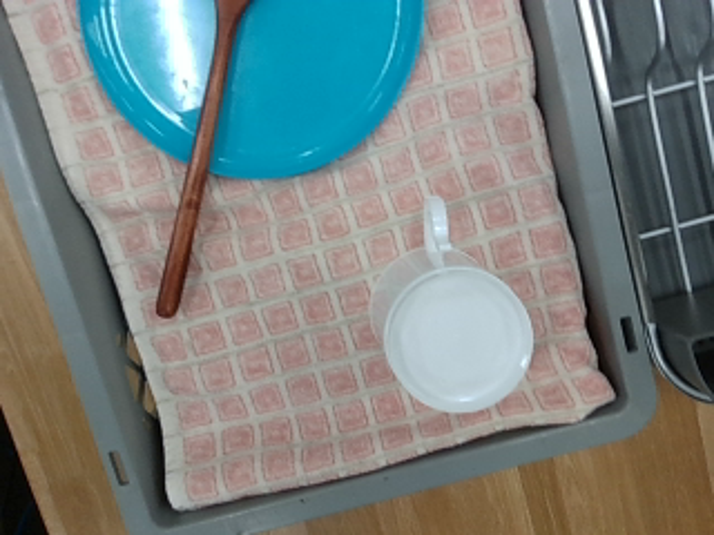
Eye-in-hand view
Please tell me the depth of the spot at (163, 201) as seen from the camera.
I'd say 374 millimetres.
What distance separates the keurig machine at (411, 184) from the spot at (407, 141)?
I can't tell, because I don't see any keurig machine.
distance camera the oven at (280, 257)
I don't see an oven.
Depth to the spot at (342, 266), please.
Maybe 374 millimetres.
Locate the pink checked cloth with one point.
(313, 290)
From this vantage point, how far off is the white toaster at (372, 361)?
I can't tell, because I don't see any white toaster.
